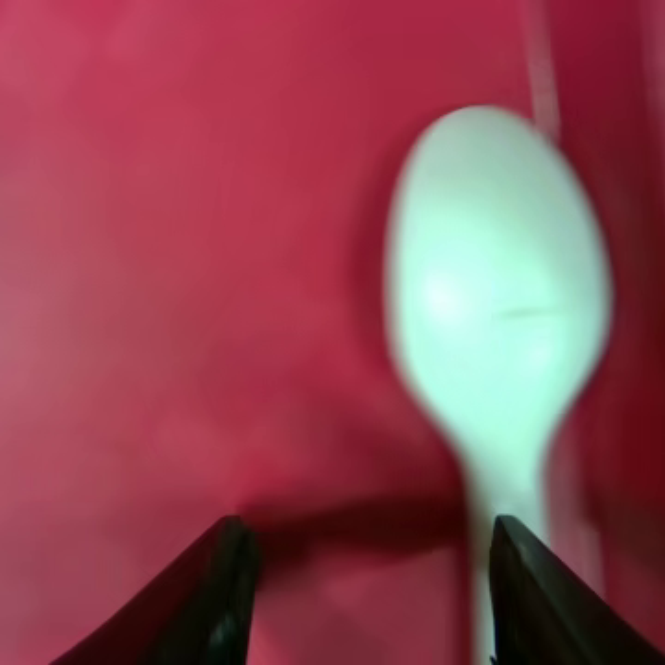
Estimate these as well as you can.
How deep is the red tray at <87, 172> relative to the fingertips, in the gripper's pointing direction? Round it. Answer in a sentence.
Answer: The gripper's remaining advance to be level with the red tray at <87, 172> is 2 centimetres.
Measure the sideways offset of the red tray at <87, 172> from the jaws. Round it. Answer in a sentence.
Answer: Measured sideways from the fingers, the position of the red tray at <87, 172> is 4 centimetres left.
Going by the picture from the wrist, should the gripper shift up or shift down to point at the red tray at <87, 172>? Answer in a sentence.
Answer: In the wrist camera frame, the gripper points at the red tray at <87, 172> by going up.
